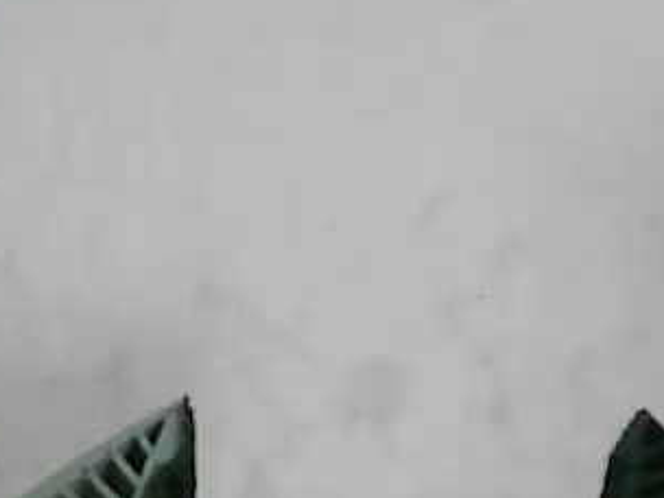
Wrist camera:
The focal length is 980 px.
> Next: pixel (81, 359) or pixel (562, 153), which is closer to the camera?
Pixel (81, 359).
> Camera-to-pixel (361, 261) range?
0.243 meters.
> Estimate depth: pixel (129, 127).
0.256 meters.
> Estimate the real-world distance between pixel (361, 261) and pixel (81, 359).
0.071 meters.
> From the camera's point of view, is pixel (601, 81) more than 0.4 meters away?
Nope.
> Pixel (236, 206) is how far from the camera?
0.248 meters.
> Let me know the depth of pixel (389, 309).
0.238 meters.
> Determine the distance from pixel (129, 127) to pixel (562, 153).
0.114 meters.
